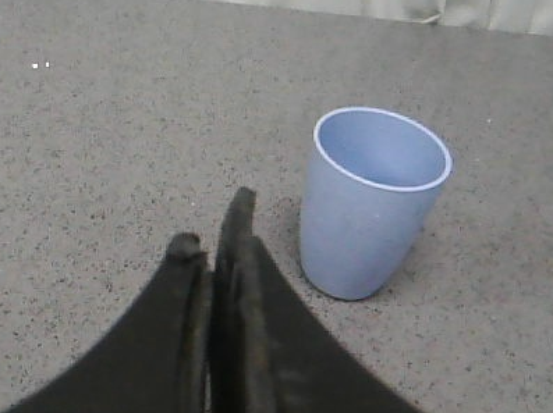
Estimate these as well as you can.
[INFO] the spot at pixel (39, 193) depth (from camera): 467 mm
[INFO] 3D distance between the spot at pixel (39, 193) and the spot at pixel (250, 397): 422 mm
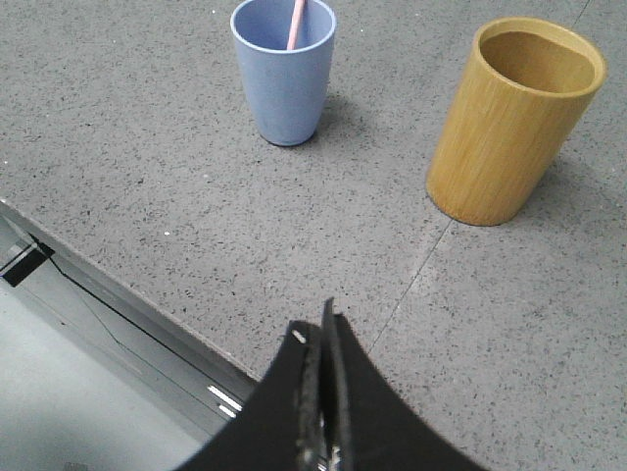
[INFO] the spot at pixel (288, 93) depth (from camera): 369 mm
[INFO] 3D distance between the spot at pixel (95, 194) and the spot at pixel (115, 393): 924 mm
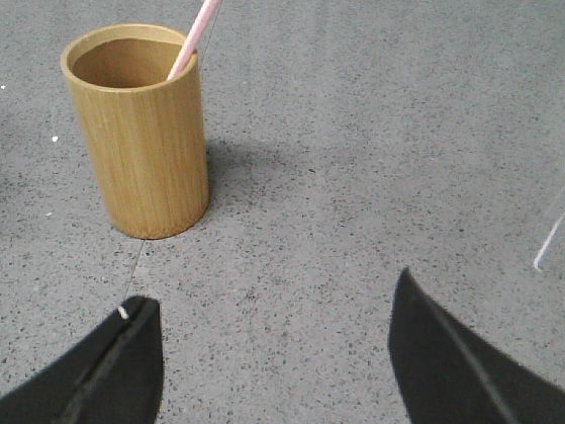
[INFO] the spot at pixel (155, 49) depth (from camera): 334 mm
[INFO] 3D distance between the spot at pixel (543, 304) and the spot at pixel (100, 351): 333 mm
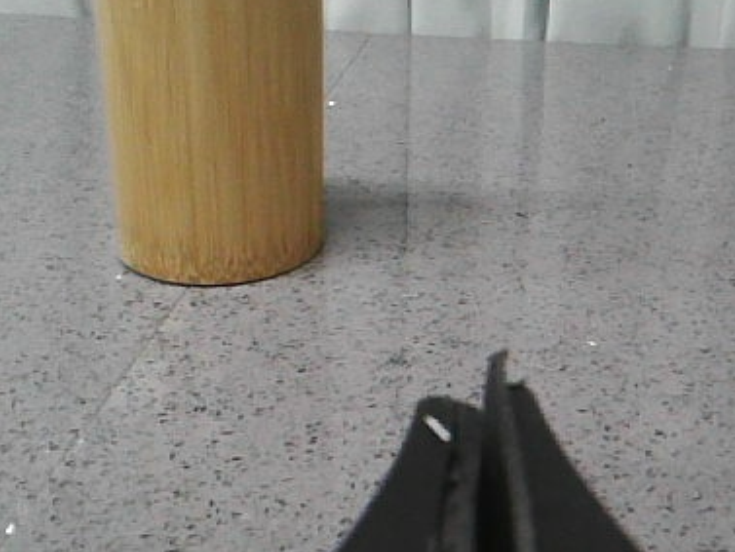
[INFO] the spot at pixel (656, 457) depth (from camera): 272 mm
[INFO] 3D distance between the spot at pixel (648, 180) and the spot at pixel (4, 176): 312 mm
